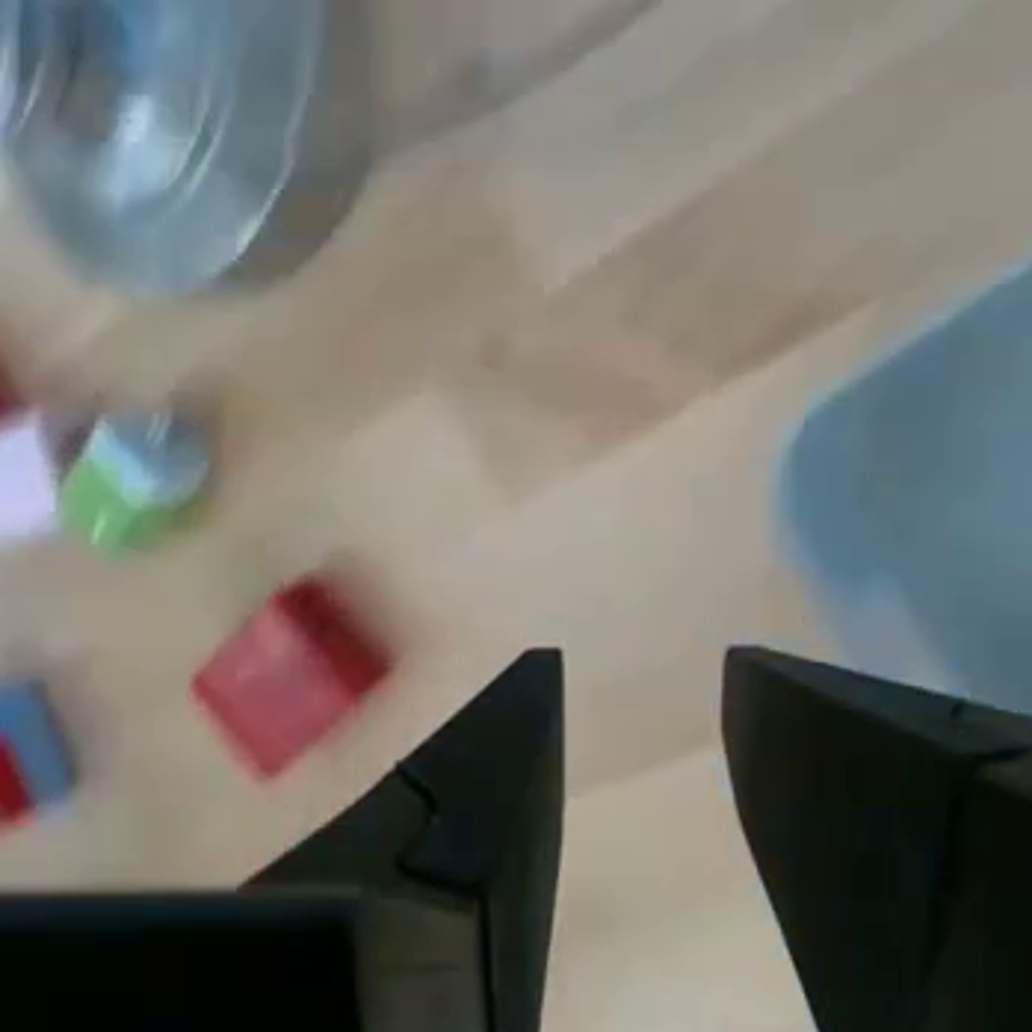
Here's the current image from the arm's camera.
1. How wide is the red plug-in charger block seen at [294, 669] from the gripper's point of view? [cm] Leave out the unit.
5.8
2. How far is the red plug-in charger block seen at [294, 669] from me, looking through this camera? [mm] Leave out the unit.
313
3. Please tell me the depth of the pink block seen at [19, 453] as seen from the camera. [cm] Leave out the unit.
33.8
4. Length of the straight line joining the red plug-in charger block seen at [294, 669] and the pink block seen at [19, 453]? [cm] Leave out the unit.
13.0
